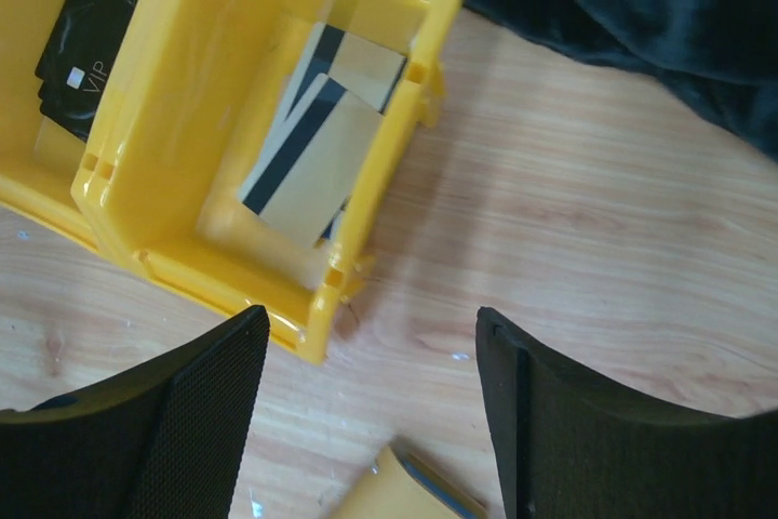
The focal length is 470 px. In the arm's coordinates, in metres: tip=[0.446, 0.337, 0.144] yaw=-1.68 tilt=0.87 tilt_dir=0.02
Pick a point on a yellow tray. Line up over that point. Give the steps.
Yellow tray: at (132, 194)
Where the gripper would land: (412, 290)
Gap right in the image: about -0.124 m
Gap up in the image: about 0.049 m
Image right, in the arm's axes = (cos(yaw), sin(yaw)) = (cos(-1.68), sin(-1.68)) = (-0.109, -0.994)
Image up, in the arm's axes = (-sin(yaw), cos(yaw)) = (0.994, -0.109)
Move = gap right * image right + gap up * image up = -0.124 * (-0.109, -0.994) + 0.049 * (0.994, -0.109) = (0.062, 0.118) m
Target = tip + move = (0.446, 0.337) + (0.062, 0.118) = (0.508, 0.455) m
Length of the move = sqrt(0.062^2 + 0.118^2) = 0.133 m
Lined up before the move (within 0.02 m)? 0.133 >= 0.02, so no
